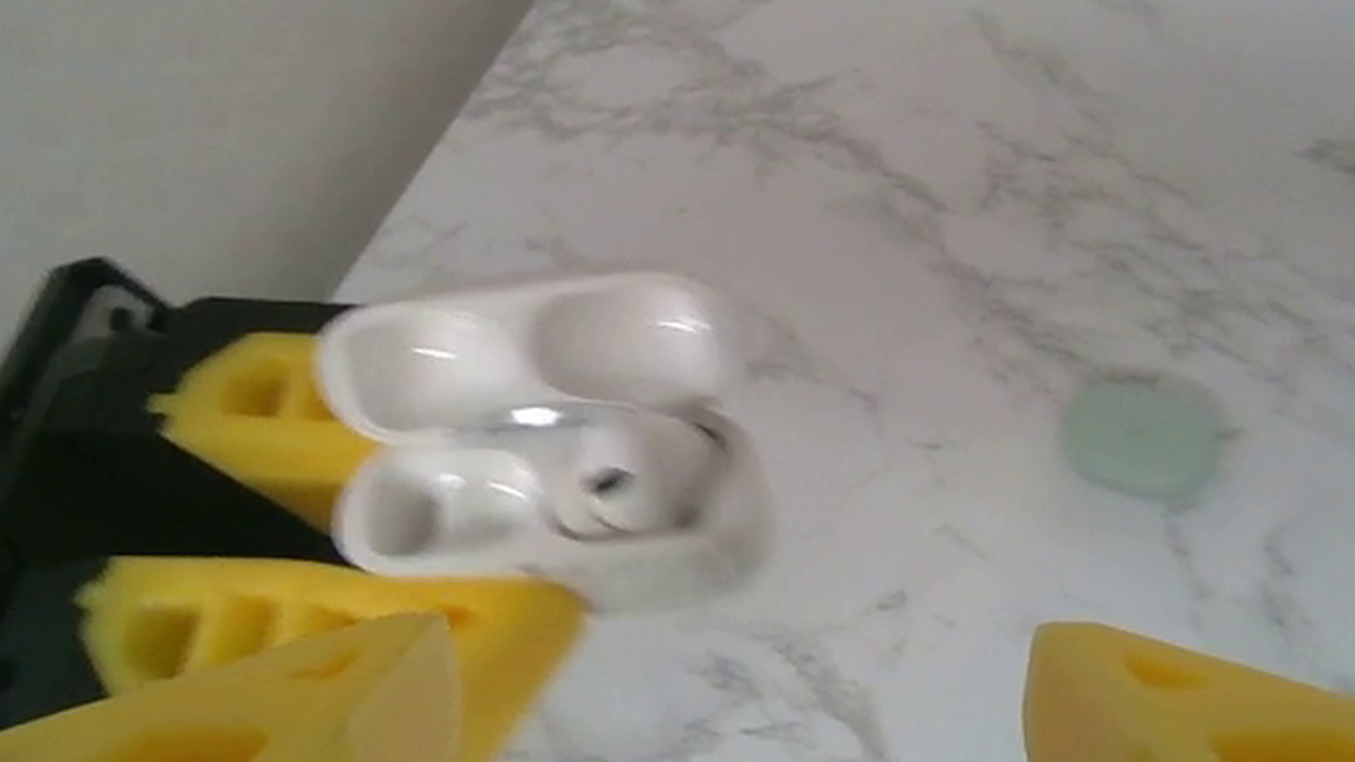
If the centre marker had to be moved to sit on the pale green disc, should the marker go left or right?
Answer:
right
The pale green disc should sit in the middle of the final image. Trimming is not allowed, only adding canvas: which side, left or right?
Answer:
right
